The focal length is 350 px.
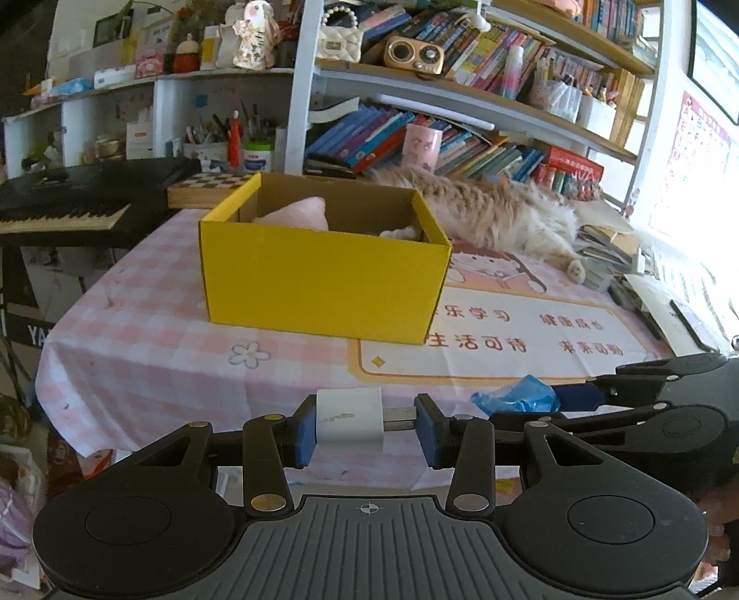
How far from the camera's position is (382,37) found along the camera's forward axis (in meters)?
0.607

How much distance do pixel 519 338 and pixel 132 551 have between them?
436 mm

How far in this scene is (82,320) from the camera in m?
0.297

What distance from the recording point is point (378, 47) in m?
0.610

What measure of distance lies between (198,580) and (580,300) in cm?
65.2

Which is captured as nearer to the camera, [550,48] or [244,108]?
[550,48]

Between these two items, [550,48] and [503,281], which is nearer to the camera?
[503,281]

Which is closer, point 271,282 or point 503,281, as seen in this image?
point 271,282

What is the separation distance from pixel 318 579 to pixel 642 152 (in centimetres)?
110.6

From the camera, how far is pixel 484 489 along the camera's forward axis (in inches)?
2.44

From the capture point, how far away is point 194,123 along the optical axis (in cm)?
84.1

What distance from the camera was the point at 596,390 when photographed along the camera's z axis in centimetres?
17.8

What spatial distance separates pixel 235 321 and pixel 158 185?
0.502 m

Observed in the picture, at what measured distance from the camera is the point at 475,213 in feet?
2.044

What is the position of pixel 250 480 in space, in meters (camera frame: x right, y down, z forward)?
(-0.026, 0.035, 0.065)

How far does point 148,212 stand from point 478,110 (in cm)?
85.2

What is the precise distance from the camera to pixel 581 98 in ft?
1.995

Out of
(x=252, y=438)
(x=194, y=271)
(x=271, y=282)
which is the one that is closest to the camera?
(x=252, y=438)

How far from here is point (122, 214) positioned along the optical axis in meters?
0.511

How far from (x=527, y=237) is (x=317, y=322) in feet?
1.677

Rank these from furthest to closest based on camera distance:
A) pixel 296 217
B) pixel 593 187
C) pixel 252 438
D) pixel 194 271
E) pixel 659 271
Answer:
pixel 659 271
pixel 593 187
pixel 194 271
pixel 296 217
pixel 252 438

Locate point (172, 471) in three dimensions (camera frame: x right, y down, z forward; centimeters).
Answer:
(-4.5, 3.5, 6.3)

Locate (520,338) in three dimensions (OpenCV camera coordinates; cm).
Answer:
(18.8, 2.6, 40.9)
